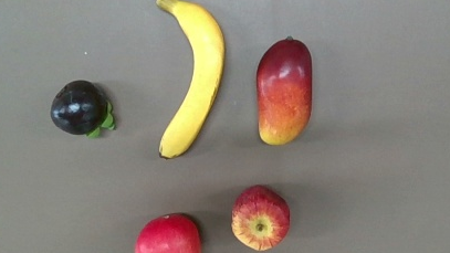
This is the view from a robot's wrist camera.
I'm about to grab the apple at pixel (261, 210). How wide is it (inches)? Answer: Around 2.6 inches.
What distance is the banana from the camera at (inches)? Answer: Around 18.8 inches.
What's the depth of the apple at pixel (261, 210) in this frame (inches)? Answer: Around 19.0 inches.
